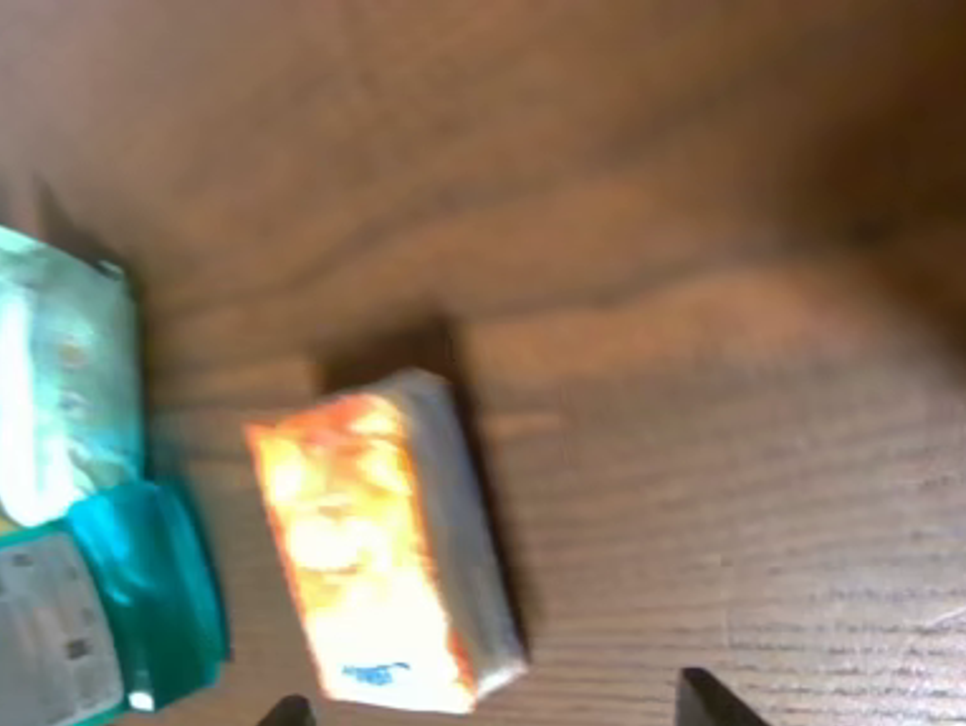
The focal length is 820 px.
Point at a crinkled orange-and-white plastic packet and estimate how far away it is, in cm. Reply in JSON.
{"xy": [372, 504], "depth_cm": 17.9}
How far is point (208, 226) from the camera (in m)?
0.241
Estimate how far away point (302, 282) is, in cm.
21.9
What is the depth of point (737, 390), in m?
0.146
